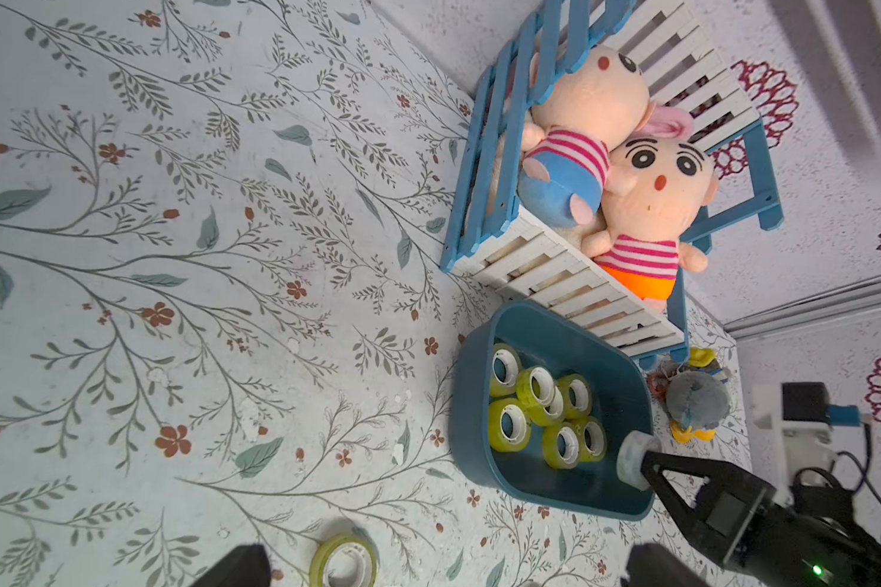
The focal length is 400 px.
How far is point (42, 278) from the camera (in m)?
0.227
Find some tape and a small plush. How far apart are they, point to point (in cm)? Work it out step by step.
Tape: at (342, 571), depth ≈ 28.7 cm
Small plush: at (599, 107), depth ≈ 39.2 cm
Offset in the image plane ≈ 43.2 cm
Depth offset = 39.2 - 28.7 = 10.5 cm
Total distance = √(offset in the image plane² + depth offset²) = √(43.2² + 10.5²) = 44.5 cm
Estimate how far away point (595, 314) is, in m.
0.460
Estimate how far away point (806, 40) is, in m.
0.442
